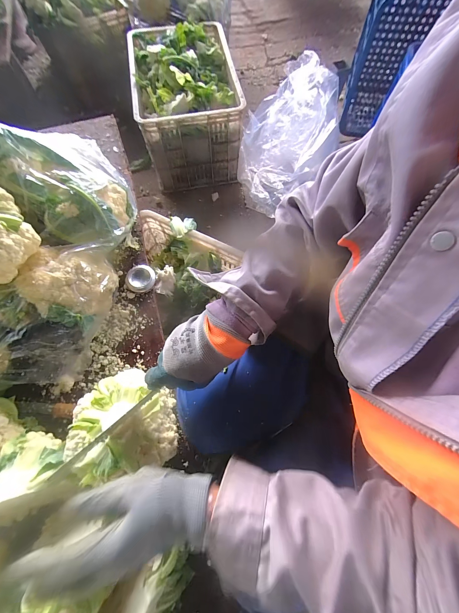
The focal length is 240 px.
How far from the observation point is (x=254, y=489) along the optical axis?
25.1 cm

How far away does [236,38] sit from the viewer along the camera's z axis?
6.531ft

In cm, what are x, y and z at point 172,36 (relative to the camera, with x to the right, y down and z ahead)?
(-24.4, -115.5, 103.8)

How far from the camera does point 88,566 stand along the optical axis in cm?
21.3

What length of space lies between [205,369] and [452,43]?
31.9 centimetres

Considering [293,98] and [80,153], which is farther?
[293,98]

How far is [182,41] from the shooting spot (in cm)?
106.9

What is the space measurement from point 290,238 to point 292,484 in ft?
0.924

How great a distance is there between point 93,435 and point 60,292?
0.238m

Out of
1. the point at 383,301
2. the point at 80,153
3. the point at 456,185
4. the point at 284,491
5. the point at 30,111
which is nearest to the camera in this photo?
the point at 456,185

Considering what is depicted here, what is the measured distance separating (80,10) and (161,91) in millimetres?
732

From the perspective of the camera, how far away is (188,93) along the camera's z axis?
0.855 m

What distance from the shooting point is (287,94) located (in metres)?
0.874

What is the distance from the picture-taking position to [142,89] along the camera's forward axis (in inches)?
36.28

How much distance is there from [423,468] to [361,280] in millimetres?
135

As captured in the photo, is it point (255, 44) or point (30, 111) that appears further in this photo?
point (255, 44)

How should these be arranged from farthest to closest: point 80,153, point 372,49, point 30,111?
point 30,111
point 372,49
point 80,153

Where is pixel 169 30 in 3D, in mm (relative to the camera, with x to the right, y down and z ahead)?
(-254, -1162, 1022)

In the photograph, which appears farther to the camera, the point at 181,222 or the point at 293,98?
the point at 293,98

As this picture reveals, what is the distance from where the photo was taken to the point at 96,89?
1.183 m

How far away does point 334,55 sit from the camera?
5.024 ft

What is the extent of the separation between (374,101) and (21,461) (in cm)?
155.7

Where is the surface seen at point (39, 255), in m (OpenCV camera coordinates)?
(-0.331, -0.089, 0.424)
